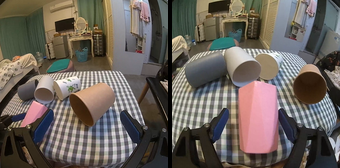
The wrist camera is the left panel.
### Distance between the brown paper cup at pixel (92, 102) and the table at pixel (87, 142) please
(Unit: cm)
9.5 cm

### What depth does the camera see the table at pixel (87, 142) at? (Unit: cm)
14.3 cm

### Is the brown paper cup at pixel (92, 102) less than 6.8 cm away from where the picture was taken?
nope

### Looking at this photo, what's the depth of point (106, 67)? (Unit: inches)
64.8 in

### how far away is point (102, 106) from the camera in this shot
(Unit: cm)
15.6 cm

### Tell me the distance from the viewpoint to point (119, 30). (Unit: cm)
92.6 cm

